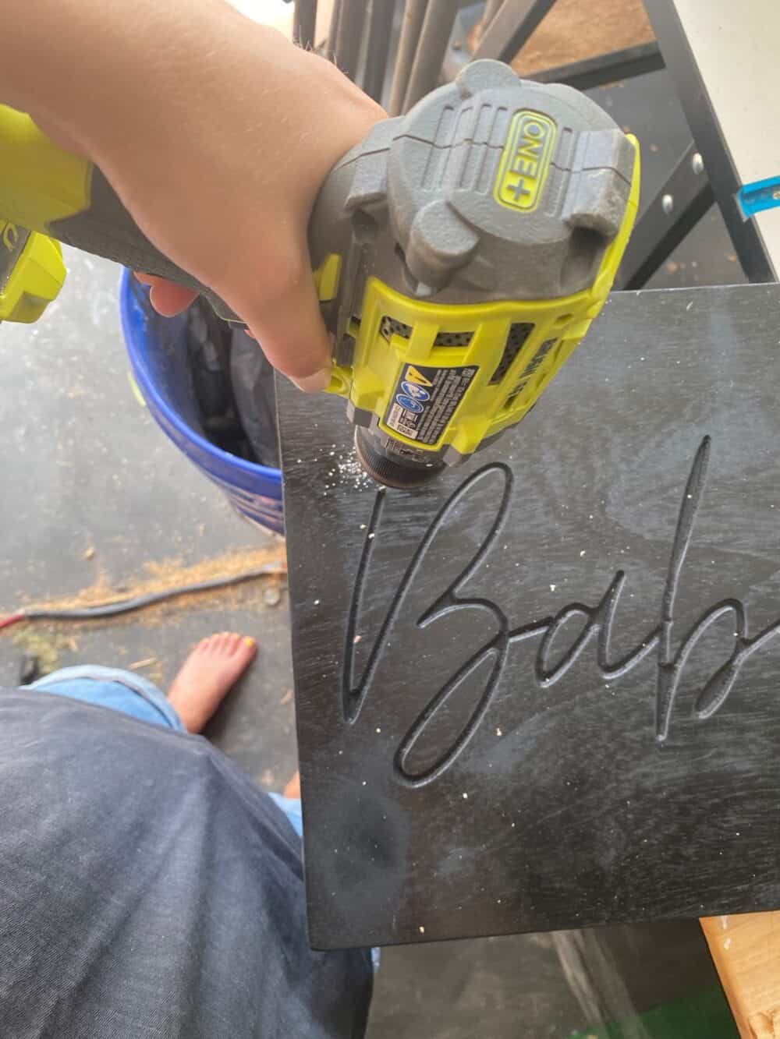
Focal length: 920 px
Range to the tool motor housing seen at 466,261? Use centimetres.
38.1 cm

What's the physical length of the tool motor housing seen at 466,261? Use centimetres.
18.0 cm

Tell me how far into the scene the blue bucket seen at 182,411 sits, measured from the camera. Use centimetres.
76.1 cm

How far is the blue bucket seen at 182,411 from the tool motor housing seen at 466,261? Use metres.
0.432 m

